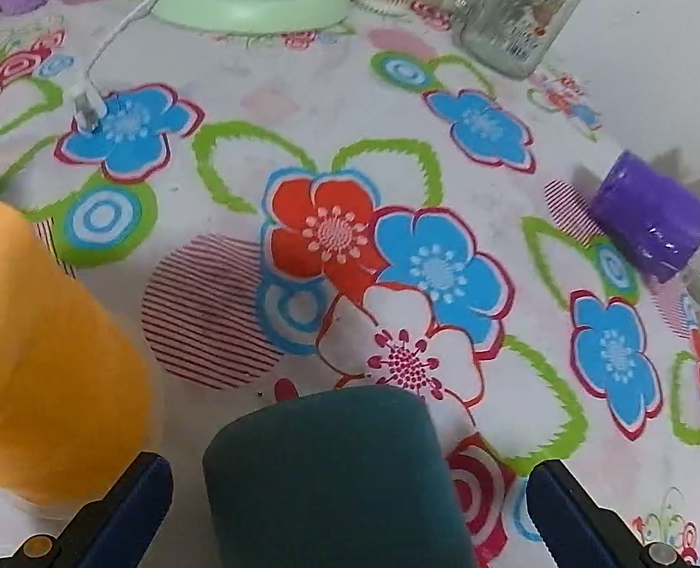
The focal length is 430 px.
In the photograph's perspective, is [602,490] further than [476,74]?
No

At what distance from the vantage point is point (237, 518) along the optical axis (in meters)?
0.093

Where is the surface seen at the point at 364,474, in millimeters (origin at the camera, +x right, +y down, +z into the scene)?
(3, 43, 90)

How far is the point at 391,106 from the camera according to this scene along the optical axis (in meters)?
0.253

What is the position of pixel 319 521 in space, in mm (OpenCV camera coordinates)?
(-7, 52, 84)

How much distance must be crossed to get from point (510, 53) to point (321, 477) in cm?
36.1

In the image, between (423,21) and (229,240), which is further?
(423,21)

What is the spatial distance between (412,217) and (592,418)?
131 mm

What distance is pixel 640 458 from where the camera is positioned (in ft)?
0.558

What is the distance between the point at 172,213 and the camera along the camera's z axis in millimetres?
172

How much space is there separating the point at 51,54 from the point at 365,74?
8.94 inches

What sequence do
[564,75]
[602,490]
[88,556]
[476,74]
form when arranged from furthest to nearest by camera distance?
[564,75]
[476,74]
[602,490]
[88,556]

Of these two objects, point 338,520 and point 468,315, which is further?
point 468,315

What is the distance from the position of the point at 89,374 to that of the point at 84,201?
0.385 ft

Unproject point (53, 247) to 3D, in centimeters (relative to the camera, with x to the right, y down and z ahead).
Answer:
(-12.4, -1.9, 14.9)

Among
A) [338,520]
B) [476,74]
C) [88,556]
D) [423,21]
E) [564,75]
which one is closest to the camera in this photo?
[88,556]

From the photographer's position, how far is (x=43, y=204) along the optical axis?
0.517 feet

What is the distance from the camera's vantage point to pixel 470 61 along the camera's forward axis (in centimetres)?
32.9

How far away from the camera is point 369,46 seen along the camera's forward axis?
0.294 meters

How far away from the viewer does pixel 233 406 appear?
13.8 centimetres

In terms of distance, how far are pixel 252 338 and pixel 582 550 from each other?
126mm

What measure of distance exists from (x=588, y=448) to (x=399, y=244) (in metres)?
0.130

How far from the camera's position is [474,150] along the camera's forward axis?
251mm
